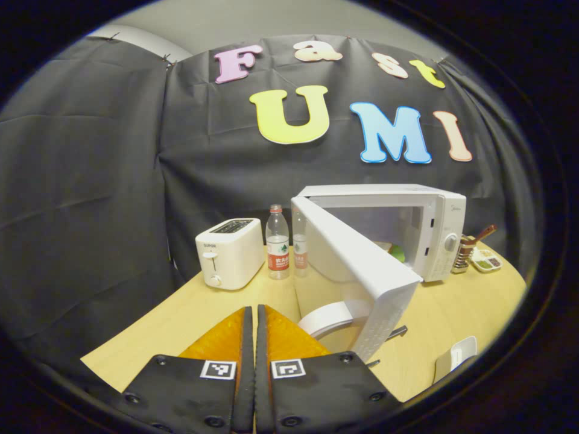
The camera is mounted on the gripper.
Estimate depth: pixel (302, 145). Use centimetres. It's roughly 73.9 centimetres from the lens.
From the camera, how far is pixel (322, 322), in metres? Looks like 0.119 metres.
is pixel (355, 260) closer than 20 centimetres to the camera Yes.
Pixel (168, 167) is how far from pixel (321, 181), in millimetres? ~703 millimetres
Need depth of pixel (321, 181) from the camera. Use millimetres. That's 769 millimetres.
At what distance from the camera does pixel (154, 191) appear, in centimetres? Estimated at 70.0 centimetres.
